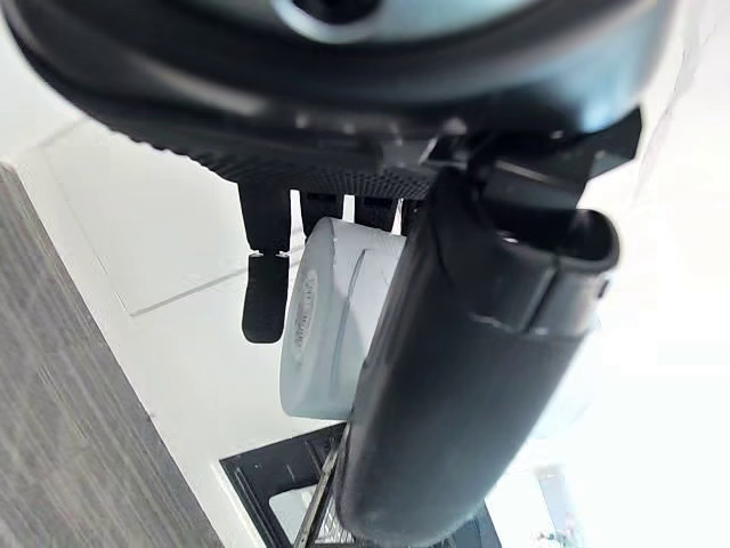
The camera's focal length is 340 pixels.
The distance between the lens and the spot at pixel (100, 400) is 76.0 cm.
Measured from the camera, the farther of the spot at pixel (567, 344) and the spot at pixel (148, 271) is the spot at pixel (148, 271).
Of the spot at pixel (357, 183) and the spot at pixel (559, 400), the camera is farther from the spot at pixel (559, 400).
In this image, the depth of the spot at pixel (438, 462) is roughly 6.5 cm.
